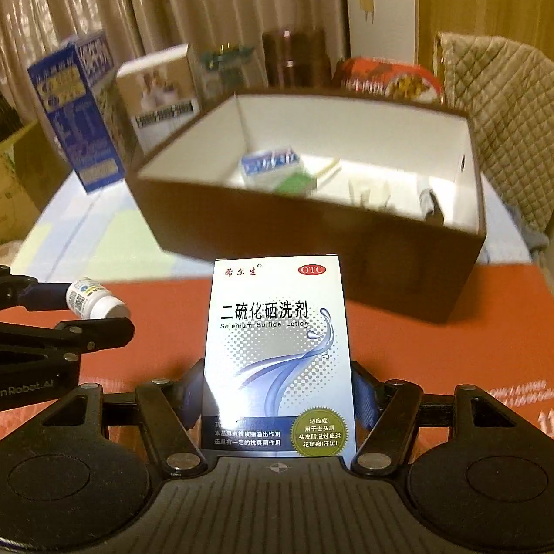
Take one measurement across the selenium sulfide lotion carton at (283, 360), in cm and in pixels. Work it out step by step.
Physical size ≈ 5.6 cm
Opposite edges: (205, 360), (349, 360)
Size in pixels = 349 - 205 = 144 px
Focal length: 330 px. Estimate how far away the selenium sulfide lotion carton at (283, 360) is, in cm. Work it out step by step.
Distance = focal length * physical size / size in pixels = 330 * 5.6 / 144 = 12.8 cm
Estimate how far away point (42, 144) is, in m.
0.95
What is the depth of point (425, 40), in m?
0.45
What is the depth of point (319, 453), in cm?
10.4
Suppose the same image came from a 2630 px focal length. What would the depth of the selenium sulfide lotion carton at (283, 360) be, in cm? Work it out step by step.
Distance = focal length * physical size / size in pixels = 2630 * 5.6 / 144 = 102.3 cm
